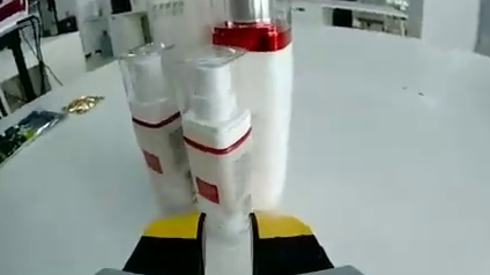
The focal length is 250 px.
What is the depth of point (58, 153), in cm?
25.1
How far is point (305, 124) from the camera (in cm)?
27.3
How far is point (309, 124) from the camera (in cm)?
27.3
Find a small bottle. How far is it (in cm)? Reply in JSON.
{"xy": [216, 127], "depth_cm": 10.6}
